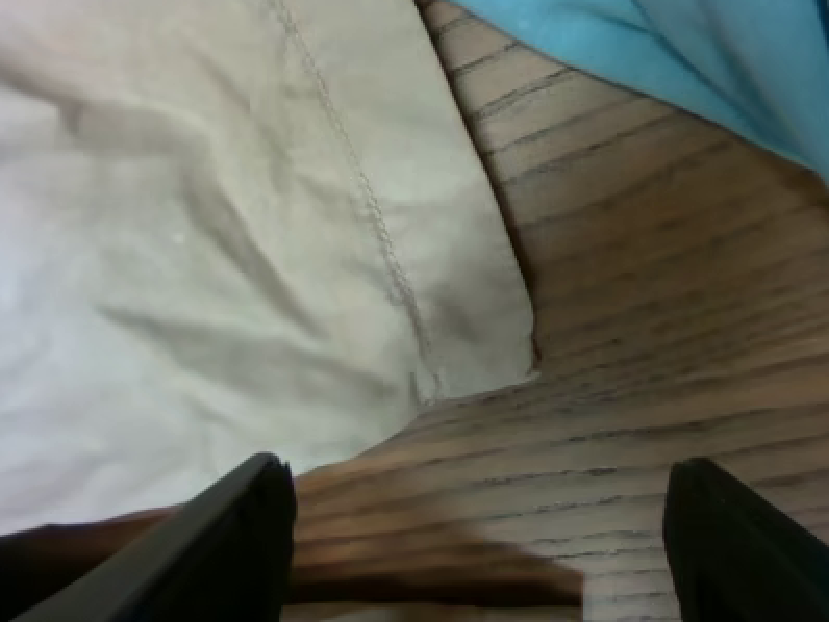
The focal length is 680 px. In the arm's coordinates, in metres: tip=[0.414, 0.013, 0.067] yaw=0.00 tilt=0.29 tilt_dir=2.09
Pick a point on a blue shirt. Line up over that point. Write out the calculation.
Blue shirt: pixel (817, 63)
Where the gripper would land: (521, 339)
Error right in the picture ≈ 0.056 m
Error up in the picture ≈ 0.063 m
Picture right, in the arm's axes = (cos(yaw), sin(yaw)) = (cos(0.00), sin(0.00)) = (1.000, 0.000)
Picture up, in the arm's axes = (-sin(yaw), cos(yaw)) = (0.000, 1.000)
Move = error right · picture right + error up · picture up = 0.056 · (1.000, 0.000) + 0.063 · (0.000, 1.000) = (0.056, 0.063) m
Goal = tip + move = (0.414, 0.013) + (0.056, 0.063) = (0.470, 0.076) m
Length of the move = √(0.056² + 0.063²) = 0.084 m
Lined up already (within 0.02 m)? 0.084 ≥ 0.02, so no
